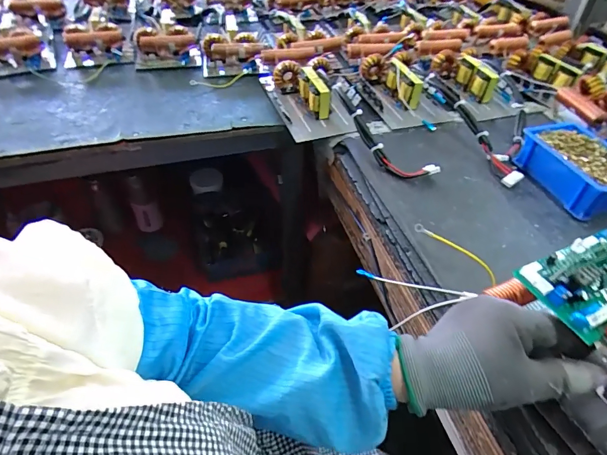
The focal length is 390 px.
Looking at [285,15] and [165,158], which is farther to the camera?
[285,15]

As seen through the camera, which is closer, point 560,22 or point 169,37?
point 169,37

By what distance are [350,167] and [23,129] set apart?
20.41 inches

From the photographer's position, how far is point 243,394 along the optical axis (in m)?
0.292

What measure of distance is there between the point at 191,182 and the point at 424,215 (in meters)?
0.848

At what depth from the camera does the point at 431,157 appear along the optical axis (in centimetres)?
57.4

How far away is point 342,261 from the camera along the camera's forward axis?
0.915 m

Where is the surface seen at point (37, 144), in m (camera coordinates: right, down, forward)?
(-0.393, -0.123, 0.594)

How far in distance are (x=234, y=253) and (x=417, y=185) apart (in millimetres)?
621

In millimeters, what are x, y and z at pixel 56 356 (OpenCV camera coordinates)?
(-111, 58, 181)

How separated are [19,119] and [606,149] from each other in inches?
35.40

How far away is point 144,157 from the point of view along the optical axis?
0.616m

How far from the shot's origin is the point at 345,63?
76.6 centimetres

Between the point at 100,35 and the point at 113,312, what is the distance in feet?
2.522

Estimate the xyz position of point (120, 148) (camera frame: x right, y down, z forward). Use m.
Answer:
(-0.274, -0.118, 0.597)

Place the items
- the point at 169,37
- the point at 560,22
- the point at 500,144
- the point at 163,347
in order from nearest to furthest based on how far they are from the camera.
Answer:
1. the point at 163,347
2. the point at 500,144
3. the point at 169,37
4. the point at 560,22

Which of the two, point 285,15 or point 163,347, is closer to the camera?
point 163,347

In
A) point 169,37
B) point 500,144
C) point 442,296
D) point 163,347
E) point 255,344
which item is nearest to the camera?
point 163,347

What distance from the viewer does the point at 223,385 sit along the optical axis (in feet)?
0.969

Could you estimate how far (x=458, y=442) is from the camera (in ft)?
1.314

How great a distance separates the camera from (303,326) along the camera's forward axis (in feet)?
1.051

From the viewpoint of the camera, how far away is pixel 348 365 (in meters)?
0.296

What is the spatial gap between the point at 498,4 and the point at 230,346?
3.944 feet
